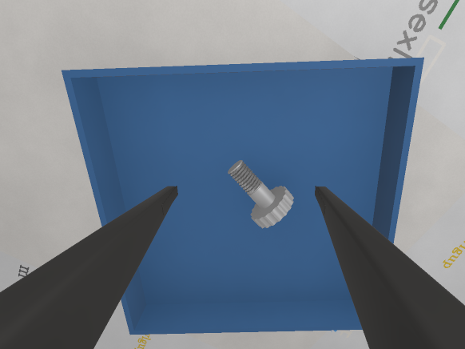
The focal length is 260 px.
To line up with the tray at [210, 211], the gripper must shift left.
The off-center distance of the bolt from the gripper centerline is ten millimetres right.
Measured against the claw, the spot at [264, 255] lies right.
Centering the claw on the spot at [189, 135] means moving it thirty-six millimetres left and thirty-three millimetres up.
